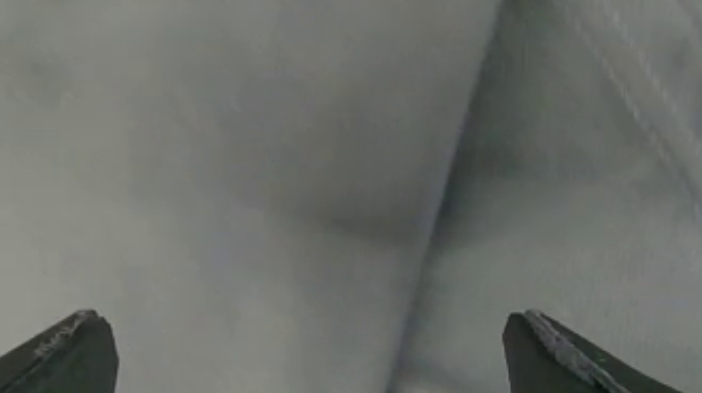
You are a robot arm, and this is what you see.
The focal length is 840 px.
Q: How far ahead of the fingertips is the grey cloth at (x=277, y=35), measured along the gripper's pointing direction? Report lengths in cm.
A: 5.9 cm
